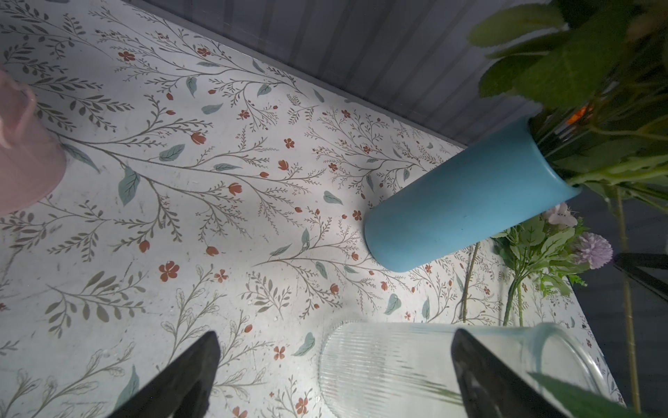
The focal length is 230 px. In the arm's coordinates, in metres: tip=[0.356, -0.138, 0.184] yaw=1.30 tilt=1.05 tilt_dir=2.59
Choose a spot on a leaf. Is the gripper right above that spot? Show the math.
Leaf: pixel (309, 341)
Going straight down, the gripper lands at: (254, 351)
Offset right in the image ≈ 0.057 m
Offset up in the image ≈ 0.009 m
Image right, in the arm's axes = (cos(yaw), sin(yaw)) = (cos(1.30), sin(1.30)) = (0.267, 0.964)
Image up, in the arm's axes = (-sin(yaw), cos(yaw)) = (-0.964, 0.267)
Move = offset right × image right + offset up × image up = 0.057 × (0.267, 0.964) + 0.009 × (-0.964, 0.267) = (0.007, 0.057) m
Goal = tip + move = (0.356, -0.138) + (0.007, 0.057) = (0.363, -0.081) m
Distance to move = √(0.007² + 0.057²) = 0.057 m
Lined up (within 0.02 m)? 0.057 ≥ 0.02, so no
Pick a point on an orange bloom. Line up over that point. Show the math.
Orange bloom: pixel (168, 269)
Going straight down, the gripper lands at: (254, 351)
Offset right in the image ≈ -0.089 m
Offset up in the image ≈ 0.063 m
Image right, in the arm's axes = (cos(yaw), sin(yaw)) = (cos(1.30), sin(1.30)) = (0.267, 0.964)
Image up, in the arm's axes = (-sin(yaw), cos(yaw)) = (-0.964, 0.267)
Move = offset right × image right + offset up × image up = -0.089 × (0.267, 0.964) + 0.063 × (-0.964, 0.267) = (-0.084, -0.069) m
Goal = tip + move = (0.356, -0.138) + (-0.084, -0.069) = (0.272, -0.207) m
Distance to move = √((-0.084)² + (-0.069)²) = 0.109 m
Lined up before the move (within 0.02 m)? 0.109 ≥ 0.02, so no
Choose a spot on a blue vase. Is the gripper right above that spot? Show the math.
Blue vase: pixel (497, 183)
Going straight down, the gripper lands at: (254, 351)
Offset right in the image ≈ 0.144 m
Offset up in the image ≈ 0.109 m
Image right, in the arm's axes = (cos(yaw), sin(yaw)) = (cos(1.30), sin(1.30)) = (0.267, 0.964)
Image up, in the arm's axes = (-sin(yaw), cos(yaw)) = (-0.964, 0.267)
Move = offset right × image right + offset up × image up = 0.144 × (0.267, 0.964) + 0.109 × (-0.964, 0.267) = (-0.067, 0.168) m
Goal = tip + move = (0.356, -0.138) + (-0.067, 0.168) = (0.289, 0.030) m
Distance to move = √((-0.067)² + 0.168²) = 0.181 m
Lined up (within 0.02 m)? 0.181 ≥ 0.02, so no
